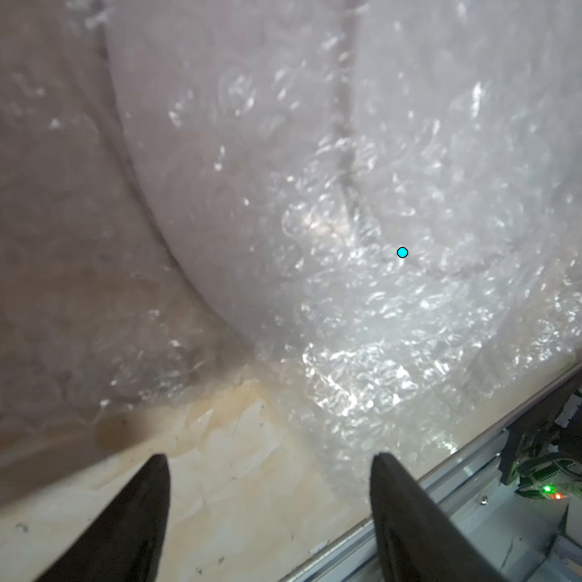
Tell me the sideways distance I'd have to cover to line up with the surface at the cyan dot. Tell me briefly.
That's 0.043 m right.
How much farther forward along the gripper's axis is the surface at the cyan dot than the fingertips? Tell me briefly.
About 0.036 m along the axis.
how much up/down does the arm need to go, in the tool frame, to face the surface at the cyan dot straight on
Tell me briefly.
The surface at the cyan dot is 0.050 m up.
